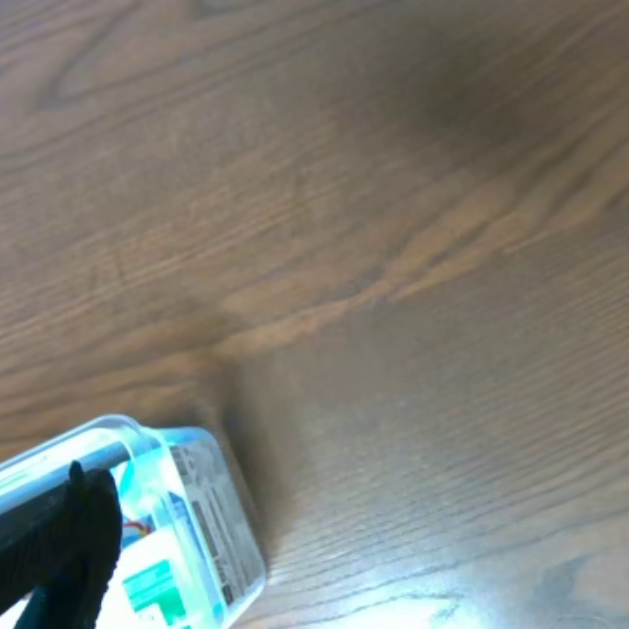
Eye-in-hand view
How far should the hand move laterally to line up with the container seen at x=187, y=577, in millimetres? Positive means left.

+110

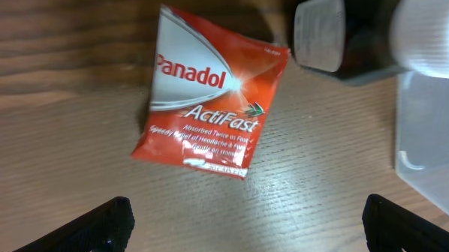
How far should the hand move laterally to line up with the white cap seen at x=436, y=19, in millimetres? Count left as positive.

-54

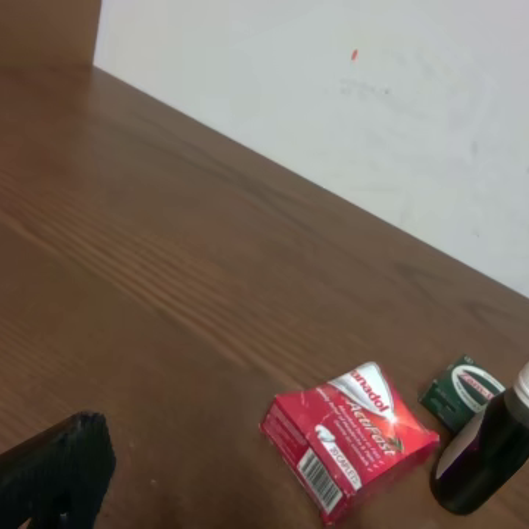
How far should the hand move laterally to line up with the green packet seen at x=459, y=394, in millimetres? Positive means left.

-99

